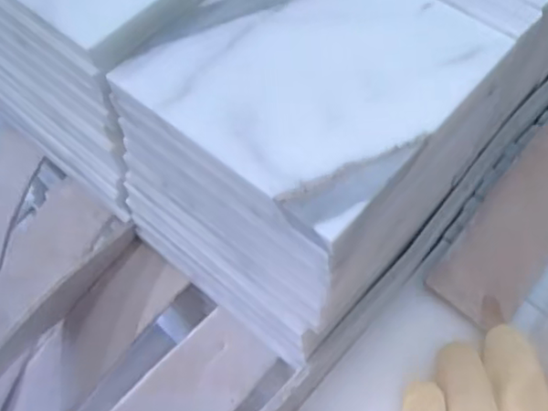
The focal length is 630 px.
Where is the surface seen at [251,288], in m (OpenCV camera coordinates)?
(-0.008, 0.031, 0.240)

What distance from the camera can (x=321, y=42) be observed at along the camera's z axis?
21.7 centimetres

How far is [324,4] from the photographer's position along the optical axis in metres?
0.228

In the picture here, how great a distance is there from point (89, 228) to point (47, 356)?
0.063 meters

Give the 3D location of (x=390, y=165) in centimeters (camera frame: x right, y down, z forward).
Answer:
(3.6, -1.2, 19.1)

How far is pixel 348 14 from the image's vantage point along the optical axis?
224mm

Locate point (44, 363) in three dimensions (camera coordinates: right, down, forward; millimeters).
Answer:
(-109, 75, 318)

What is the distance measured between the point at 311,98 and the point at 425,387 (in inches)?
4.88

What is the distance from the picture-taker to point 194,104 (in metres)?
0.207

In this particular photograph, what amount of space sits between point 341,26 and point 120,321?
166mm

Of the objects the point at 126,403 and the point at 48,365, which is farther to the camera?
the point at 48,365

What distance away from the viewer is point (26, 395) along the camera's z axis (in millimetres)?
327

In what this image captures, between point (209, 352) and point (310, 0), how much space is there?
0.149 m

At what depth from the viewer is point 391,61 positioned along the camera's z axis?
0.210 metres

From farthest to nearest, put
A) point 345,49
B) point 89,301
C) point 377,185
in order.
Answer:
1. point 89,301
2. point 345,49
3. point 377,185

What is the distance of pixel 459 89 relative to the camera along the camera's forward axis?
203 millimetres

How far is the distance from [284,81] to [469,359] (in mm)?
134

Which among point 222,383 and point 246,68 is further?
point 222,383

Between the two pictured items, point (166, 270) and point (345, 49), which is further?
point (166, 270)

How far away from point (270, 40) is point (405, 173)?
6.9 cm

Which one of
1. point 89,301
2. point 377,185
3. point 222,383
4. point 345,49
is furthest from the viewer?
point 89,301

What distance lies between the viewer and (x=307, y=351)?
9.67 inches

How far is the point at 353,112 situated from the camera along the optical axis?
20.0 cm
